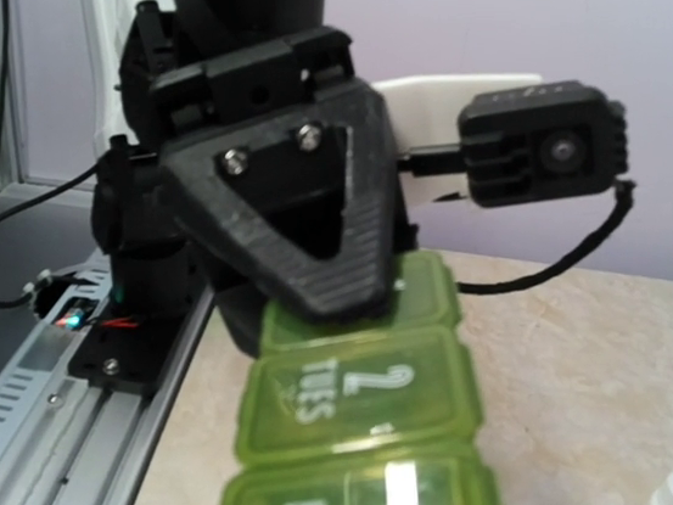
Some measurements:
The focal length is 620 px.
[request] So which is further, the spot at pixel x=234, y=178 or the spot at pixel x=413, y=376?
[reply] spot at pixel x=234, y=178
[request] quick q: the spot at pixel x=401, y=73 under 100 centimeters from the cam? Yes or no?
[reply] Yes.
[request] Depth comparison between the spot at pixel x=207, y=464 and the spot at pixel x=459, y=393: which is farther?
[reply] spot at pixel x=207, y=464
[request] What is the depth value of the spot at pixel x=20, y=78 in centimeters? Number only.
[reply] 63.8
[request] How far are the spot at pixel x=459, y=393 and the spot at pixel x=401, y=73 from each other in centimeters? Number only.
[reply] 56.6
